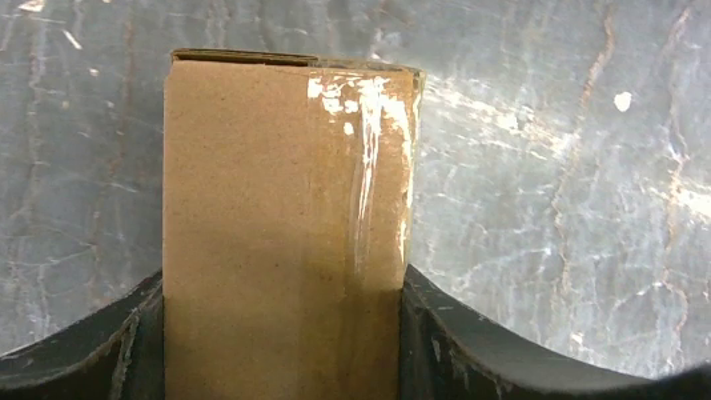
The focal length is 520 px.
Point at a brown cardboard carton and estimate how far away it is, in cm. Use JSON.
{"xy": [289, 147], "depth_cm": 10.4}
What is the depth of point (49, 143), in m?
0.189
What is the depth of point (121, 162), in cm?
19.2
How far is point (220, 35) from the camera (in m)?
0.189
